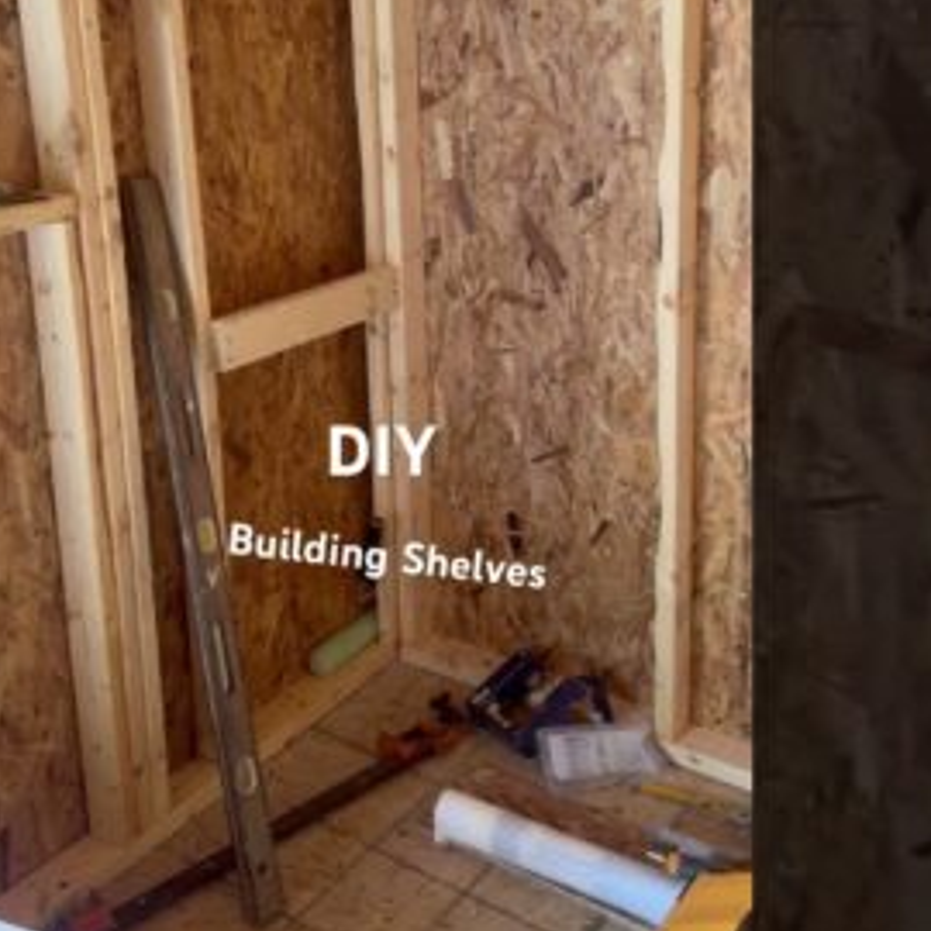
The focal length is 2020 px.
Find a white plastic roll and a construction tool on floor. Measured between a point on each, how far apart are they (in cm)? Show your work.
White plastic roll: at (556, 856), depth ≈ 306.5 cm
Construction tool on floor: at (198, 536), depth ≈ 325.5 cm
Difference across the image ≈ 72.5 cm
Depth difference = 325.5 - 306.5 = 19.0 cm
Total distance = √(difference across the image² + depth difference²) = √(72.5² + 19.0²) = 74.9 cm
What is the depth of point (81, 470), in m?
3.10
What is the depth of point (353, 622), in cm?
378.4
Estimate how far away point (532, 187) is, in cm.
352.6
